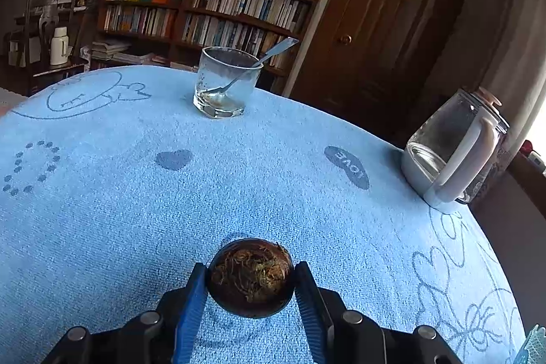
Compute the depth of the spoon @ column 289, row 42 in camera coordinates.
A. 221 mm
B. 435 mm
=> A
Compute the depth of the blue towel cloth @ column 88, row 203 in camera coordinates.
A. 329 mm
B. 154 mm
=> B
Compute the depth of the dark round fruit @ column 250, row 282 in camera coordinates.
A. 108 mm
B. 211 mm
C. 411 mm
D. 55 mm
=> A
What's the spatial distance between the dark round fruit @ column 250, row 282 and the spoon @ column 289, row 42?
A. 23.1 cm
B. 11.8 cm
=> A
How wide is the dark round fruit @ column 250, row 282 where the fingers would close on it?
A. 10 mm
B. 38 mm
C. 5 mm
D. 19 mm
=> B
